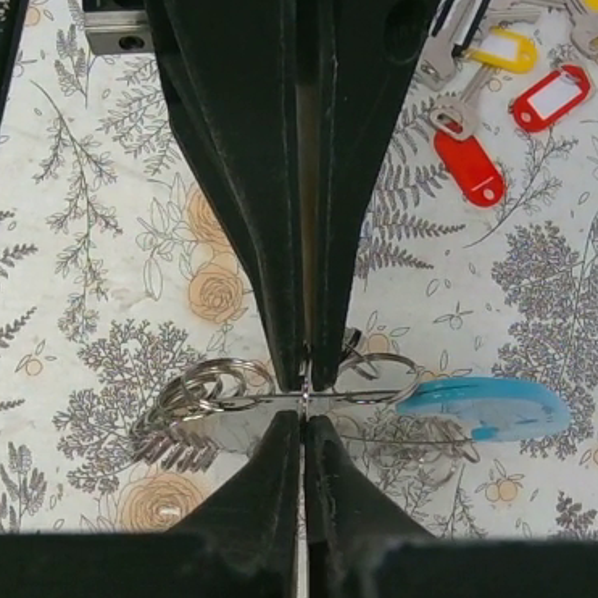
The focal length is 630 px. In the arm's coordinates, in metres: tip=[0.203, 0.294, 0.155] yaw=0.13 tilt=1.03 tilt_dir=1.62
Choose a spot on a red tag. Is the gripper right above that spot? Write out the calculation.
Red tag: at (465, 158)
Where the gripper would land: (267, 439)
Gap right in the picture ≈ 0.099 m
Gap up in the picture ≈ 0.143 m
Picture right, in the arm's axes = (cos(yaw), sin(yaw)) = (cos(0.13), sin(0.13)) = (0.992, 0.130)
Picture up, in the arm's axes = (-sin(yaw), cos(yaw)) = (-0.130, 0.992)
Move = gap right · picture right + gap up · picture up = 0.099 · (0.992, 0.130) + 0.143 · (-0.130, 0.992) = (0.080, 0.155) m
Goal = tip + move = (0.203, 0.294) + (0.080, 0.155) = (0.283, 0.449) m
Length of the move = √(0.080² + 0.155²) = 0.174 m
Lined up (within 0.02 m)? 0.174 ≥ 0.02, so no
